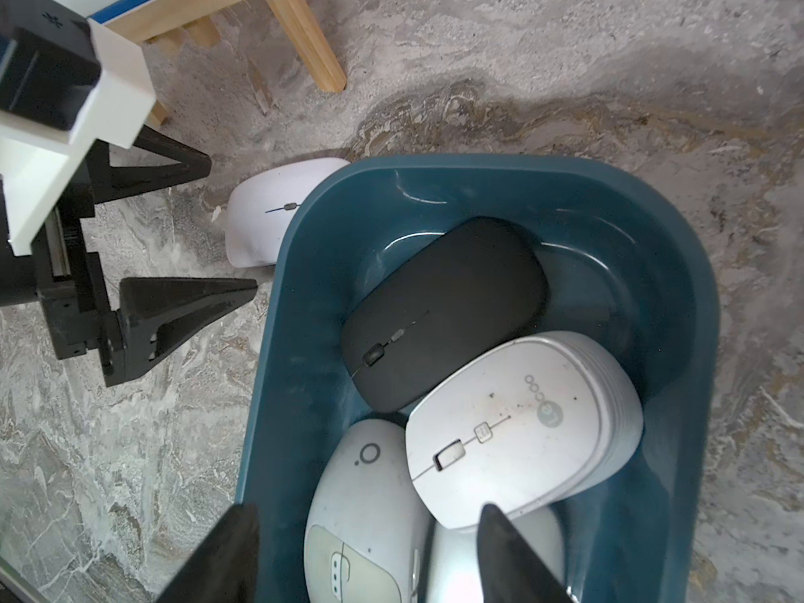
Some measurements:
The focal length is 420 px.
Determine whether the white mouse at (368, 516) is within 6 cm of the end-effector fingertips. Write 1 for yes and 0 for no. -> 0
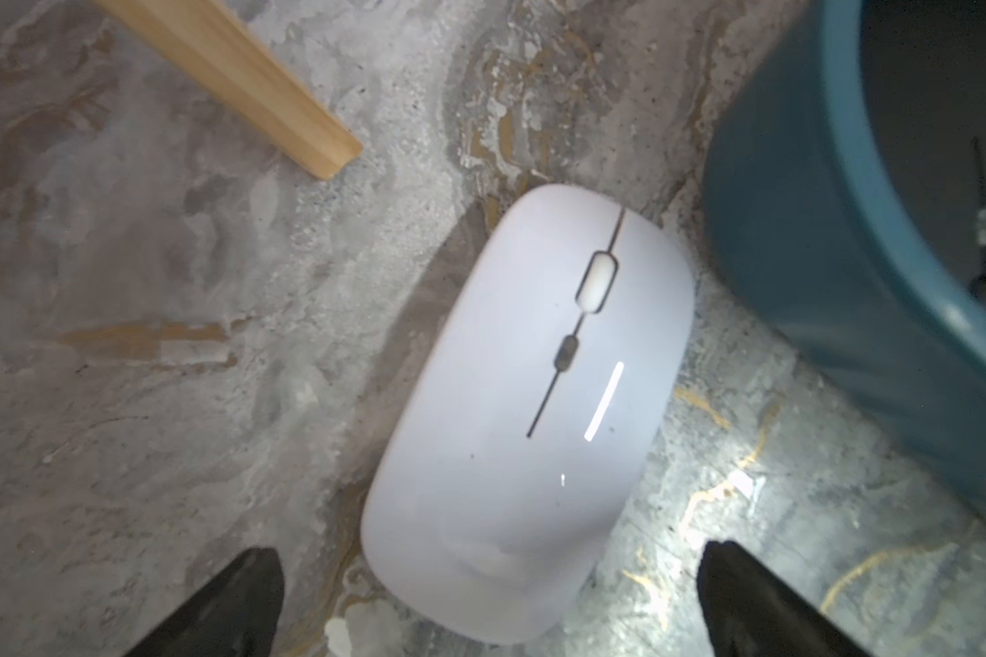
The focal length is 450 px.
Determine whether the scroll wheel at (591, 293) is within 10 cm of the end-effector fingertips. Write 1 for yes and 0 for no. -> 1
